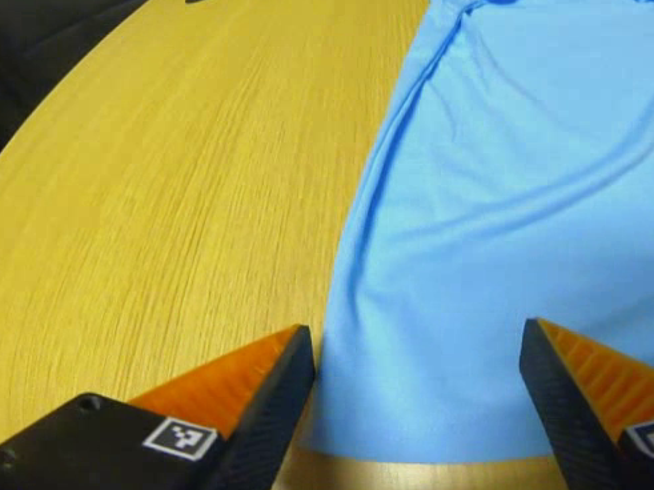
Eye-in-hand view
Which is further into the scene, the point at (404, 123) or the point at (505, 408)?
The point at (404, 123)
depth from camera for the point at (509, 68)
~23.3cm
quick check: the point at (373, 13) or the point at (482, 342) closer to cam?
The point at (482, 342)
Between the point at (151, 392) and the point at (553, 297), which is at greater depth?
The point at (553, 297)
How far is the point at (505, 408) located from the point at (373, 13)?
~35.5cm
